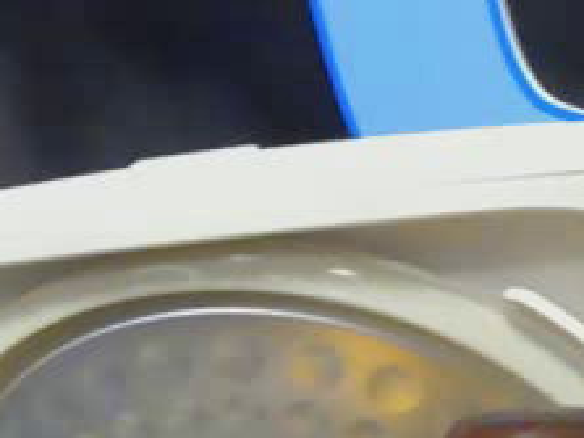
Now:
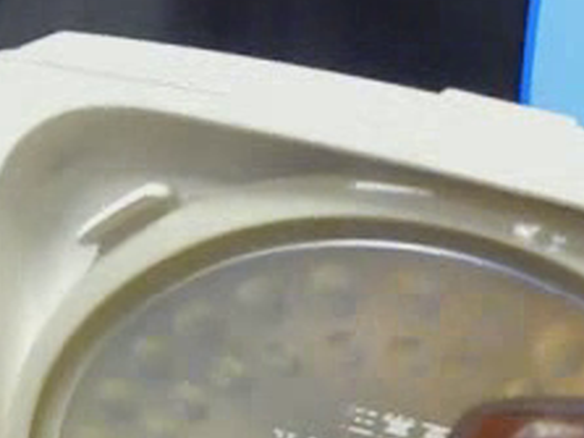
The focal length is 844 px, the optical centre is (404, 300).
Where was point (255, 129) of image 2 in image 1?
out of view
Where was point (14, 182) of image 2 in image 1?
out of view
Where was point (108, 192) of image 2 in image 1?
out of view
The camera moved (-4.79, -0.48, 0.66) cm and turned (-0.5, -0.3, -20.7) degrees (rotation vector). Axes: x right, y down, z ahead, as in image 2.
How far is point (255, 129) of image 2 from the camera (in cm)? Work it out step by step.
Same point in image 1: out of view, so can't triangulate
Estimated depth ≈ 14.5 cm
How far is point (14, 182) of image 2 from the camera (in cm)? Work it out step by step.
Same point in image 1: out of view, so can't triangulate
Estimated depth ≈ 15.2 cm
